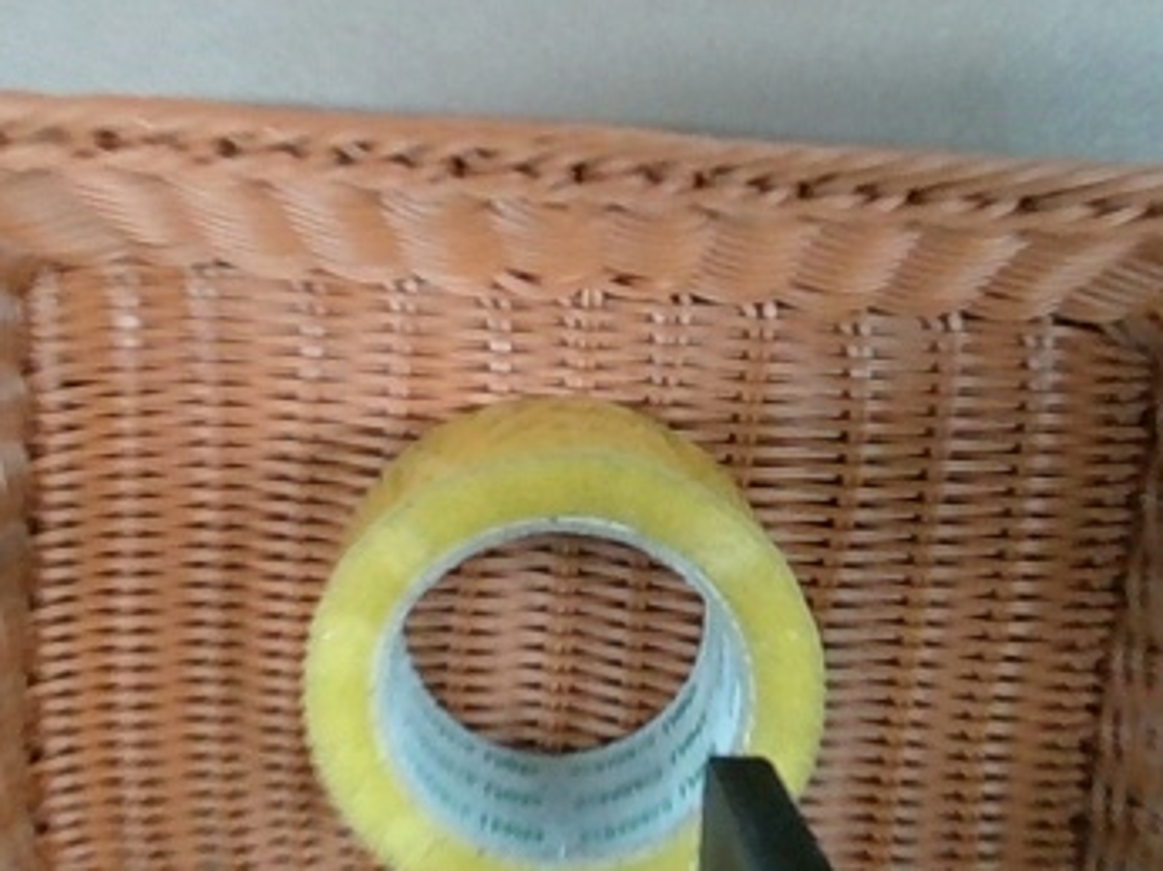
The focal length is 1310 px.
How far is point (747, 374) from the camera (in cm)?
31.8
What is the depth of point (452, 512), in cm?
27.7
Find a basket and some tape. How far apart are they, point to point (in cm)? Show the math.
Basket: pixel (1090, 445), depth ≈ 31.4 cm
Tape: pixel (569, 842), depth ≈ 29.7 cm
Offset in the image plane ≈ 15.6 cm
Depth offset = 31.4 - 29.7 = 1.7 cm
Straight-line distance = √(offset in the image plane² + depth offset²) = √(15.6² + 1.7²) = 15.7 cm
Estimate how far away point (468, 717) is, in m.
0.340
